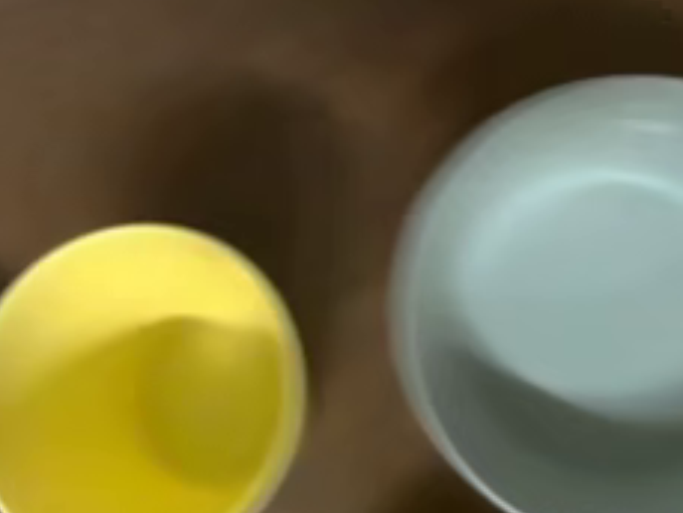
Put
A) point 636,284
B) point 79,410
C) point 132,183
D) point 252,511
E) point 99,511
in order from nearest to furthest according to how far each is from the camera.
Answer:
point 252,511, point 99,511, point 79,410, point 636,284, point 132,183

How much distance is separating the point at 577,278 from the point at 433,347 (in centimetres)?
5.6

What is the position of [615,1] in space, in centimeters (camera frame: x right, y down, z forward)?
(8.6, -8.0, 30.5)

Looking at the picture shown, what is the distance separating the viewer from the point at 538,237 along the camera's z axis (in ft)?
0.965

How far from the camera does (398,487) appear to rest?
287mm

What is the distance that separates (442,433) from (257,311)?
0.068m

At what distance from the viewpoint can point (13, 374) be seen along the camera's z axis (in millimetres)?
236

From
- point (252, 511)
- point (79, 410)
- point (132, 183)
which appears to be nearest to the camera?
point (252, 511)

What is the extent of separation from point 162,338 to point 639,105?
15.2cm

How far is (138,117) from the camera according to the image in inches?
12.47

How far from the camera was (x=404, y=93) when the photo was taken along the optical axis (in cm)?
30.8

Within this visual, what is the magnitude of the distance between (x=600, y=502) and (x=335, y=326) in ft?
0.303

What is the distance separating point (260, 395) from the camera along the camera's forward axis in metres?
0.293

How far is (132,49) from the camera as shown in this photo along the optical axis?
32.2cm

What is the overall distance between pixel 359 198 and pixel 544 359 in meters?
0.075

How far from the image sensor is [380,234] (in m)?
0.301

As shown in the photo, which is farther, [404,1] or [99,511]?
[404,1]

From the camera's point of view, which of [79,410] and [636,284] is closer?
[79,410]

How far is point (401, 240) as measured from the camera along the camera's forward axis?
0.300 meters

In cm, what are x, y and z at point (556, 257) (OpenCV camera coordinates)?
(6.4, 0.1, 29.3)

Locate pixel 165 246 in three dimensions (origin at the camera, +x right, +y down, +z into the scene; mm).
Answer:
(-42, -2, 228)

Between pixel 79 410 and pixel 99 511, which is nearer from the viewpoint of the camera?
pixel 99 511

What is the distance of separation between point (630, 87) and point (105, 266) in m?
0.141
